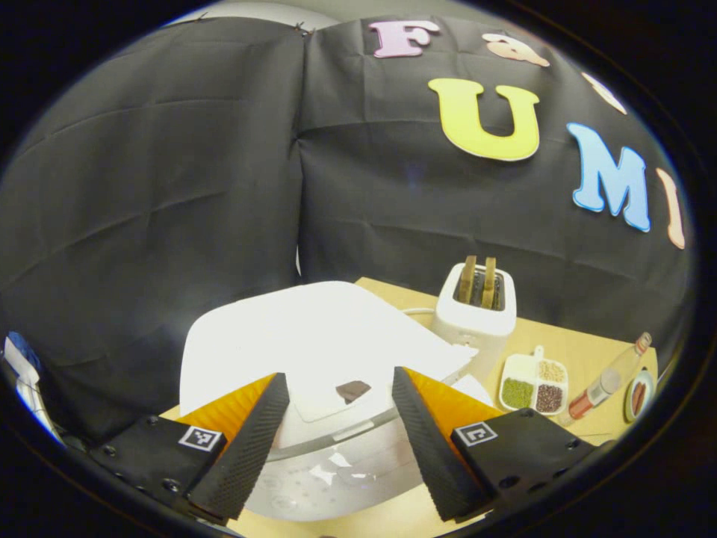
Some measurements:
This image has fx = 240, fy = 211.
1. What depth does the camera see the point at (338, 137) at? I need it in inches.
Approximately 28.7in
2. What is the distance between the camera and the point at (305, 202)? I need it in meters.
Approximately 0.923m
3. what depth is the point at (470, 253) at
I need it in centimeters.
Approximately 68.4cm
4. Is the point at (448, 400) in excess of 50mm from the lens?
Yes
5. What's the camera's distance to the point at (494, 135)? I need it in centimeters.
Approximately 49.2cm
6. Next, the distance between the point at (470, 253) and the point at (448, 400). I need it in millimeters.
Approximately 671mm
